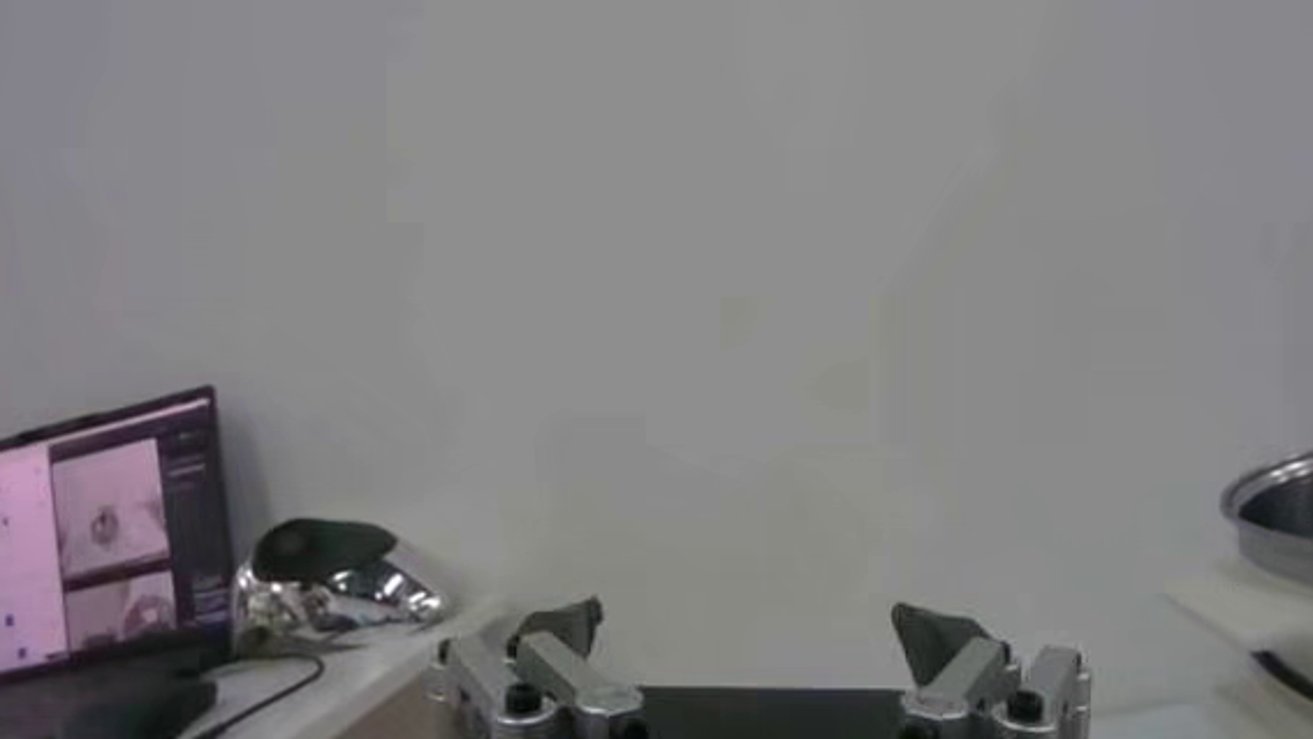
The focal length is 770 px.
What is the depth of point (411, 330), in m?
0.770
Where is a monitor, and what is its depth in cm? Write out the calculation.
Pixel: (105, 533)
Endpoints: (80, 420), (114, 654)
Size in pixels = √((114 - 80)² + (654 - 420)²) = 236 px
Actual size ≈ 25.8 cm
Distance = focal length × actual size / size in pixels = 770 × 25.8 / 236 = 84.2 cm
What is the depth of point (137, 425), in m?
0.817
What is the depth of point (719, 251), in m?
0.710
